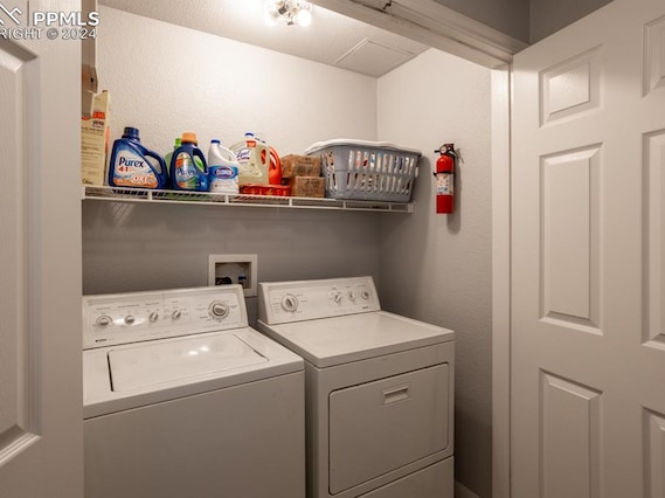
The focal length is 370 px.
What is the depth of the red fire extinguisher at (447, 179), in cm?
187.1
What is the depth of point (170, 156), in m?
1.68
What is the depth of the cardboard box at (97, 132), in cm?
141.1
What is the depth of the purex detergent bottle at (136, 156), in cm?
151.1
